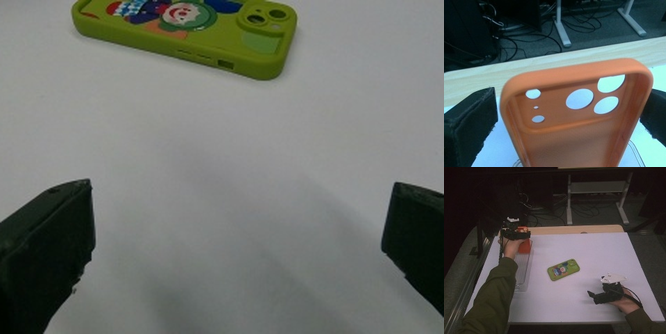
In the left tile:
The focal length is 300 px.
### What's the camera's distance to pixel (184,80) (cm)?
19.0 centimetres

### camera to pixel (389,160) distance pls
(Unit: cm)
16.2 centimetres

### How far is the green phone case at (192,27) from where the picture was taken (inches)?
8.0 inches

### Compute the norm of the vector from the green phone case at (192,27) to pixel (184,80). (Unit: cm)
4.2 centimetres

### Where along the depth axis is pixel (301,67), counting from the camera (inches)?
8.0 inches

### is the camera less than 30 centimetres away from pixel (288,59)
Yes

